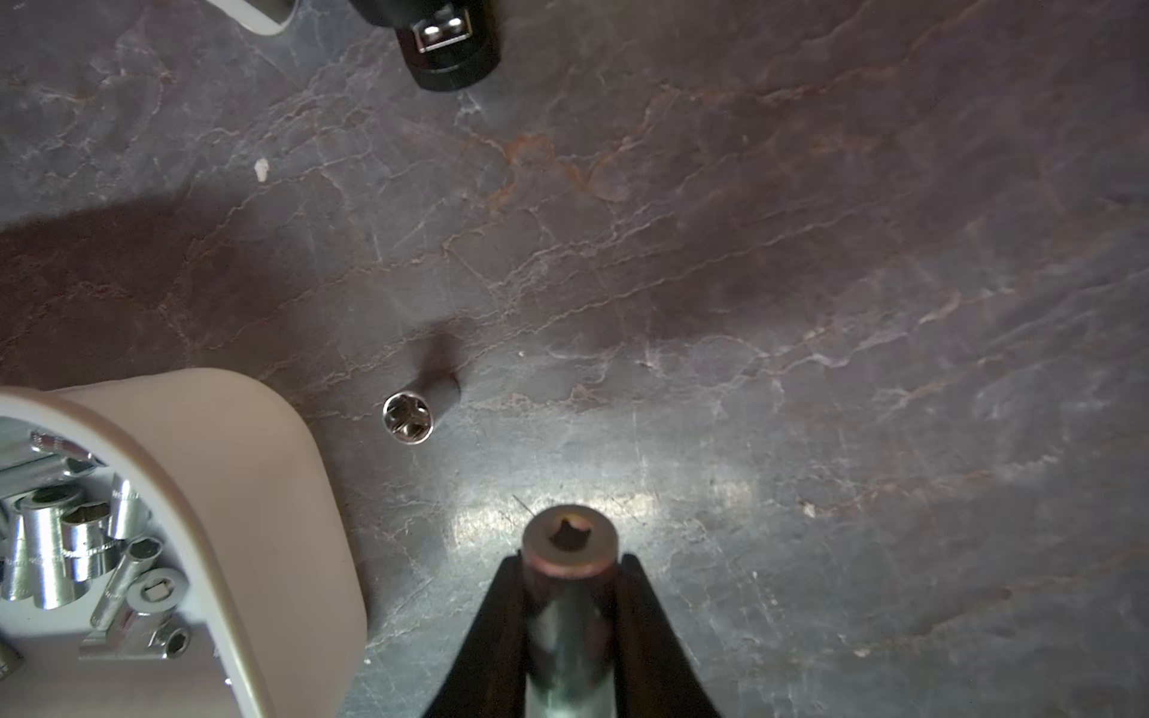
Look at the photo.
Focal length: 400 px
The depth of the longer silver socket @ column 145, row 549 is 0.18 m.
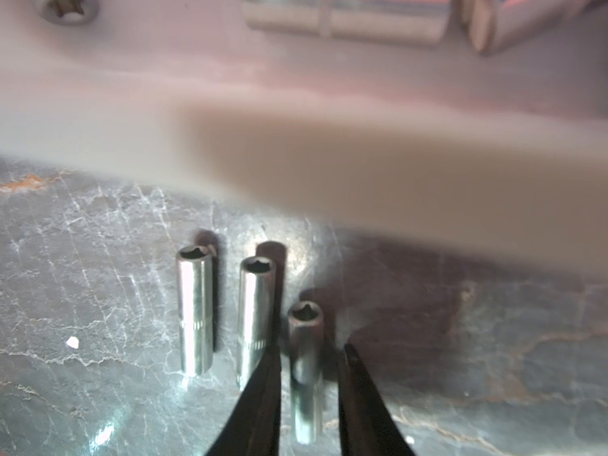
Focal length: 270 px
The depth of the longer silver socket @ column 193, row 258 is 0.09 m.
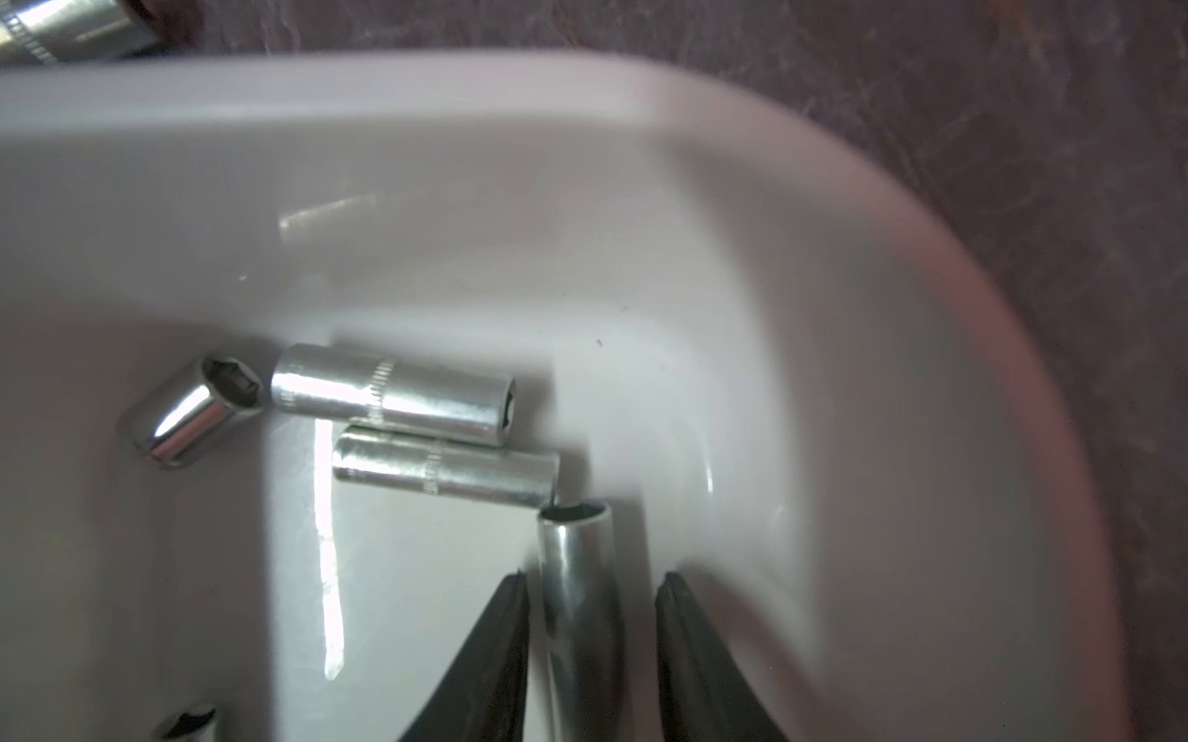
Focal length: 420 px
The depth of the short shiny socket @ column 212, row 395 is 0.09 m.
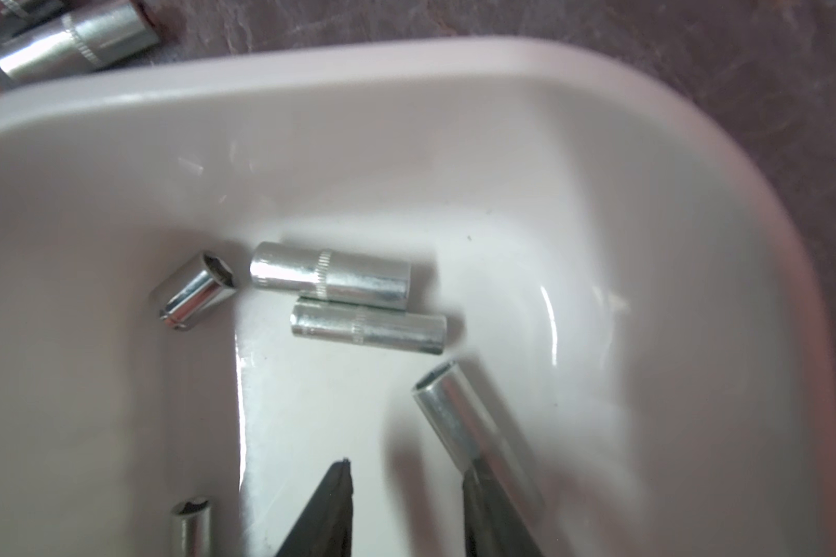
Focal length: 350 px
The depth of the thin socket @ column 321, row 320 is 0.11 m.
